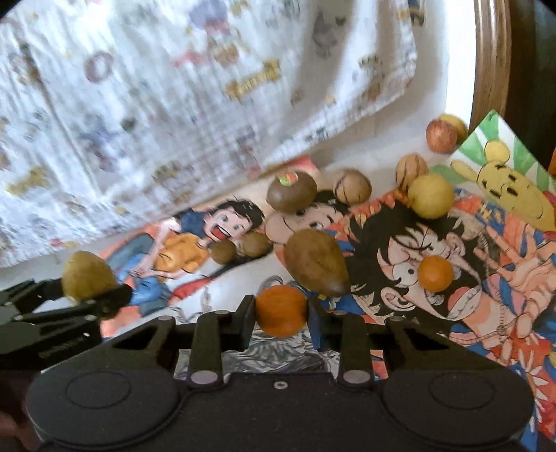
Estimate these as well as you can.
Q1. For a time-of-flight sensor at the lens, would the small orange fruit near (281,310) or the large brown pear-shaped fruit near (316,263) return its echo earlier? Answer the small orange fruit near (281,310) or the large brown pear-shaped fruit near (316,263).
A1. the small orange fruit

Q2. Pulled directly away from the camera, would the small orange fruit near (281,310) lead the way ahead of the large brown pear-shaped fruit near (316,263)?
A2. no

